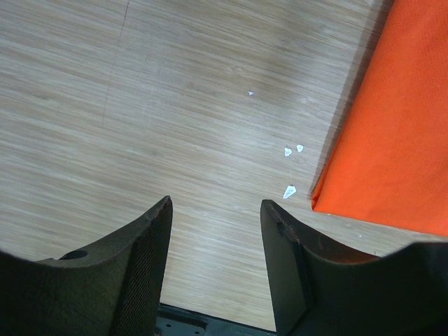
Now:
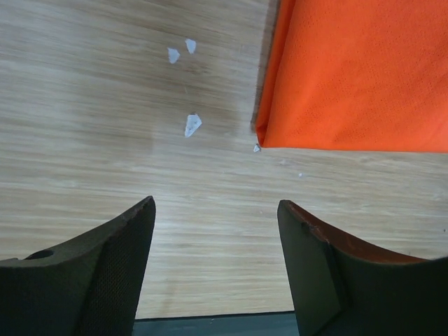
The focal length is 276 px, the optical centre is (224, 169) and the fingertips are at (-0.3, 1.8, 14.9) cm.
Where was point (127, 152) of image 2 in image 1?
[244, 201]
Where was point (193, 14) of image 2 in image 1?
[305, 132]
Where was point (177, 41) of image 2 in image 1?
[292, 145]
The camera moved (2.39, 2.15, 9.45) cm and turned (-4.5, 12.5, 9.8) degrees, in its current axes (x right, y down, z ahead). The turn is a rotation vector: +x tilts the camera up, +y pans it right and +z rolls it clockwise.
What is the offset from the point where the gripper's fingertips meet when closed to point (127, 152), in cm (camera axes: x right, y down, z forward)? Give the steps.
Same point in image 1: (244, 201)
Lens distortion: small
With the camera's turn undone = (244, 201) rotated by (4.5, -12.5, -9.8) degrees = (187, 181)
Parallax in x = 187 - 127 = 60 px
Pixels from centre = 187 - 224 = -37 px
Depth = (focal length * move right - pixels from centre * move ahead) / parallax = (276 * 2.39 - (-37) * 9.45) / 60 = (659.64 - (-349.65)) / 60 = 1009.29 / 60 = 16.8 cm
Right of the camera = (x - centre x) * depth / focal length = (127 - 224) * 16.8 / 276 = -5.9 cm
Down from the camera = (y - centre y) * depth / focal length = (152 - 169) * 16.8 / 276 = -1.0 cm
Offset = (right, down, depth) - fingertips = (-5.9, -1.0, 16.8) - (-0.3, 1.8, 14.9) = (-5.6, -2.8, 1.9) cm
Between the fingers? no
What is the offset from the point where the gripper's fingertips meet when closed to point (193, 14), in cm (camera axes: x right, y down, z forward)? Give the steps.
Same point in image 1: (305, 132)
Lens distortion: small
With the camera's turn undone = (305, 132) rotated by (4.5, -12.5, -9.8) degrees = (235, 103)
Parallax in y = 103 - 14 = 89 px
Pixels from centre = 103 - 169 = -66 px
Depth = (focal length * move down - pixels from centre * move ahead) / parallax = (276 * 2.15 - (-66) * 9.45) / 89 = (593.4 - (-623.7)) / 89 = 1217.1 / 89 = 13.7 cm
Right of the camera = (x - centre x) * depth / focal length = (193 - 224) * 13.7 / 276 = -1.5 cm
Down from the camera = (y - centre y) * depth / focal length = (14 - 169) * 13.7 / 276 = -7.7 cm
Offset = (right, down, depth) - fingertips = (-1.5, -7.7, 13.7) - (-0.3, 1.8, 14.9) = (-1.2, -9.5, -1.2) cm
Between the fingers? no
